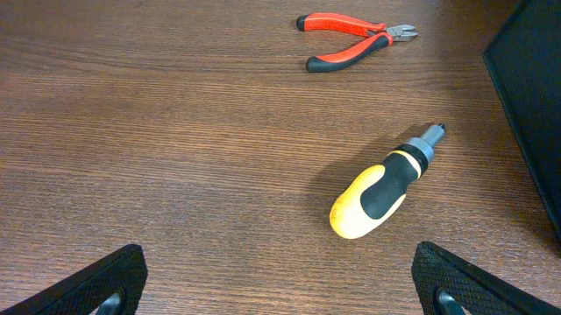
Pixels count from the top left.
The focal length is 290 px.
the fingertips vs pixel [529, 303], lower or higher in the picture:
Higher
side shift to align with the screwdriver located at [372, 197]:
0.053 m right
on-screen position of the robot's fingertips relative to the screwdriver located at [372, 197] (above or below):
Below
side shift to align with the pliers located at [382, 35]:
0.090 m right
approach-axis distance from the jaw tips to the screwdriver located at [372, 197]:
0.066 m
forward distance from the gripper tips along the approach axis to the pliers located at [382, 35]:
0.204 m
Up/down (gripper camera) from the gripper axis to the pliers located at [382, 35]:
Up
